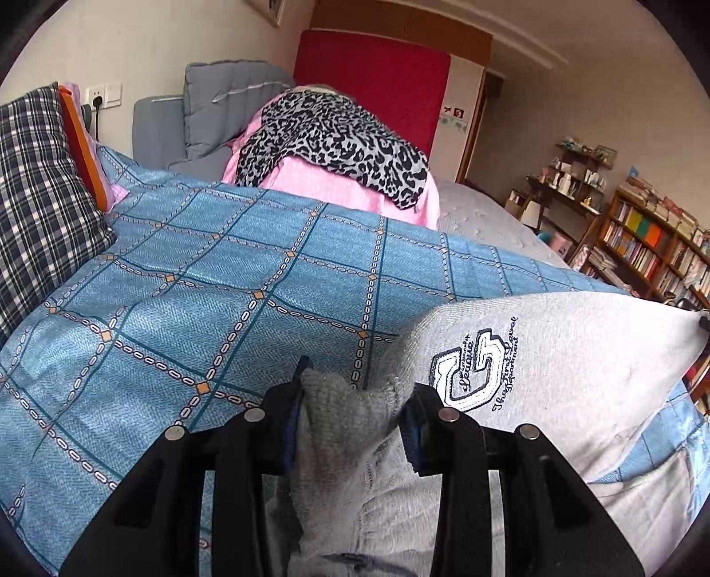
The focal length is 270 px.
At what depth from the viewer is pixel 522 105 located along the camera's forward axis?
9.943ft

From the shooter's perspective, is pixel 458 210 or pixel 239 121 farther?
pixel 458 210

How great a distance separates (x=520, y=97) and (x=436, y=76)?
2.05 metres

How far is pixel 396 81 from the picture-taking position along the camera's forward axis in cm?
250.7

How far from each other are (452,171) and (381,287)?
3.74 metres

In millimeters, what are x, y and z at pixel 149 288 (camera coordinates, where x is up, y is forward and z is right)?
(6, 274, -255)

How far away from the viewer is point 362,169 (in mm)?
824

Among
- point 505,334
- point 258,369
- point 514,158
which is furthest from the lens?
point 514,158

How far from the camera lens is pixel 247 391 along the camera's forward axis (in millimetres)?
217

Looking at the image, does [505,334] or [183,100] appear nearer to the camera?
[505,334]

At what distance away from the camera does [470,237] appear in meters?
1.26

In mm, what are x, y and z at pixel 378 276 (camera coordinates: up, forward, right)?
(26, 426, 41)

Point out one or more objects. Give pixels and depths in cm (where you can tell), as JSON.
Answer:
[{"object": "blue checked bedspread", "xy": [222, 275], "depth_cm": 32.9}, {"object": "grey sweatpants", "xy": [554, 346], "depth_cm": 16.7}, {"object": "grey headboard", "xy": [222, 98], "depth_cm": 83.6}, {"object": "plaid pillow", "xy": [40, 200]}]

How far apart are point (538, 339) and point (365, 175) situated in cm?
78.6

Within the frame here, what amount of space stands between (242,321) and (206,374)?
7.7 centimetres

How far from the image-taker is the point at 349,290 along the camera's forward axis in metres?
0.38

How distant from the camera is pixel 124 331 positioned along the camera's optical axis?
0.21 metres

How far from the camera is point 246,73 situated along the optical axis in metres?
0.98
